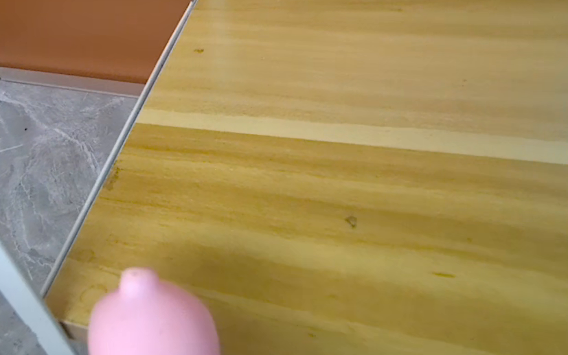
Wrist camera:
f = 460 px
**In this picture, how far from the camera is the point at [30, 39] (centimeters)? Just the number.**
47.6

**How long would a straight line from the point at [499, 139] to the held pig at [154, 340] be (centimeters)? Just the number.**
13.2

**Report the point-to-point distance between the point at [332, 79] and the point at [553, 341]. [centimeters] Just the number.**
10.3

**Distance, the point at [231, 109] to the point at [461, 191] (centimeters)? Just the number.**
8.0

